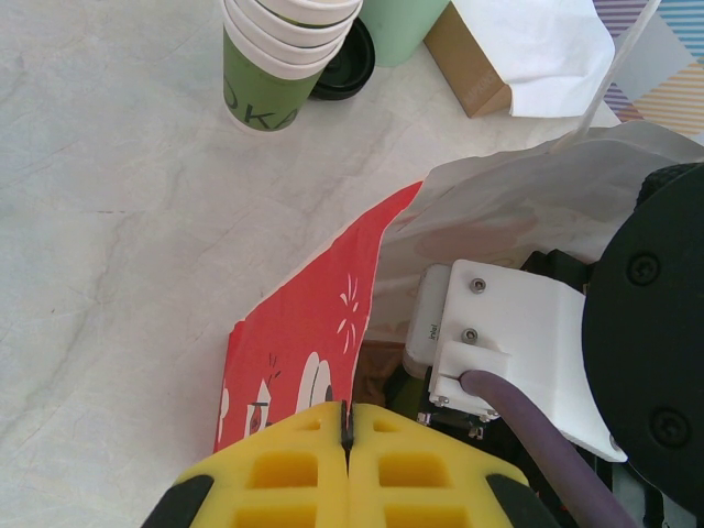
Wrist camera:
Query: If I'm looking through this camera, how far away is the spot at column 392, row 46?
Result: Approximately 0.430m.
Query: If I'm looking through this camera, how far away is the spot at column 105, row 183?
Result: Approximately 0.323m.
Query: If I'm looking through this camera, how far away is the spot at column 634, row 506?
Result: Approximately 0.147m.
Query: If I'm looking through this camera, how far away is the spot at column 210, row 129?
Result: Approximately 0.366m.
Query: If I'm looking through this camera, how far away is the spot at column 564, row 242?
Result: Approximately 0.167m.
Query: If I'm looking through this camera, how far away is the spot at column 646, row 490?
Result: Approximately 0.149m.
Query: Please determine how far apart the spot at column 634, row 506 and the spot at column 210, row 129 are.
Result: Approximately 0.365m.
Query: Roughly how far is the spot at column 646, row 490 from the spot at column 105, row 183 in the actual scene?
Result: Approximately 0.363m.
